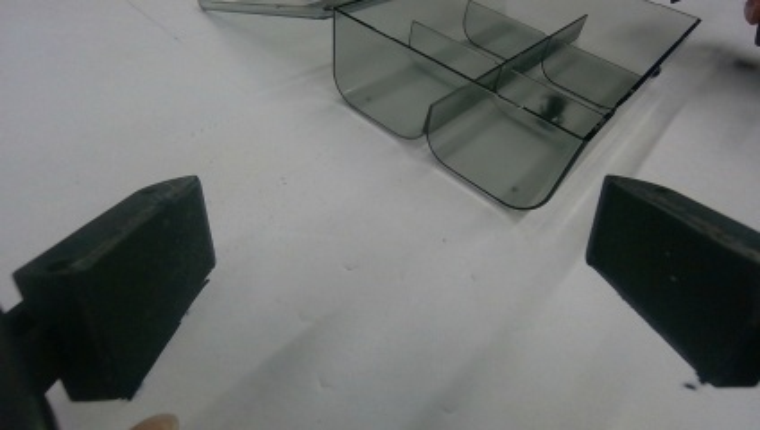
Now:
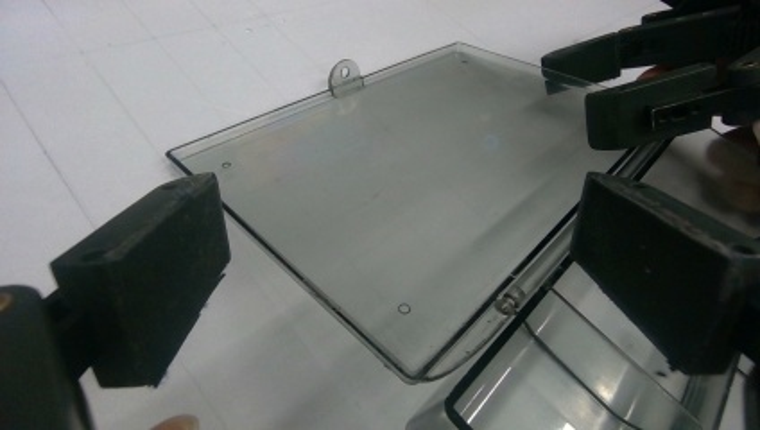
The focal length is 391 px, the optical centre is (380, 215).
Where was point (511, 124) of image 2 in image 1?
out of view
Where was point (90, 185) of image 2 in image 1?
[157, 17]
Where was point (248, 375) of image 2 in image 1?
[252, 77]
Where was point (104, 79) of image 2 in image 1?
out of view
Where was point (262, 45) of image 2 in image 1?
out of view
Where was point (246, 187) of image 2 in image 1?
[246, 19]
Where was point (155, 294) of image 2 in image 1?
on the gripper
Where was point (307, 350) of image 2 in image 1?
[284, 71]
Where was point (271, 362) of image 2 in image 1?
[264, 74]
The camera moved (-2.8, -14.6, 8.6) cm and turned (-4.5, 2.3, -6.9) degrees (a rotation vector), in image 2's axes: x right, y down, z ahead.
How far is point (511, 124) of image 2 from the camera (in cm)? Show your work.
Same point in image 1: out of view, so can't triangulate
Depth ≈ 21.5 cm
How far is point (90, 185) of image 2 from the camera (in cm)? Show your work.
Same point in image 1: (157, 17)
Lens distortion: small
With the camera's turn undone = (157, 17) rotated by (4.5, -2.3, 6.9) degrees = (154, -57)
Parallax in y = -57 - 185 = -242 px
Pixels from centre = -57 - 215 = -272 px
Depth = (focal length · move down - pixels from centre · move ahead) / parallax = (391 · (-14.6) - (-272) · 8.6) / (-242) = (-5708.6 - (-2339.2)) / (-242) = -3369.4 / (-242) = 13.9 cm
